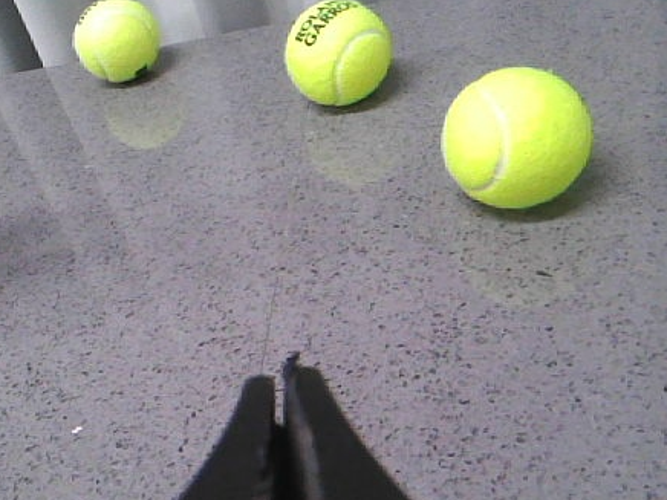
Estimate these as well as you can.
(1) Need to know how much deeper pixel (403, 83) is than pixel (320, 211).
Solution: 9.3 cm.
(2) Given 80 cm, is pixel (490, 283) nearer the camera than that?
Solution: Yes.
(3) For this image, is pixel (240, 335) less than 80 cm away from the camera?
Solution: Yes.
(4) Along the optical axis, what's the offset from pixel (459, 399) to pixel (193, 283)?
Solution: 8.4 cm.
(5) So how far is pixel (320, 211) from pixel (193, 283)?
Solution: 7.9 cm.
(6) Estimate the distance that separates pixel (459, 399) and pixel (378, 167).
Solution: 17.0 cm.
(7) What is the depth value of pixel (378, 167)?
Solution: 42.6 cm.
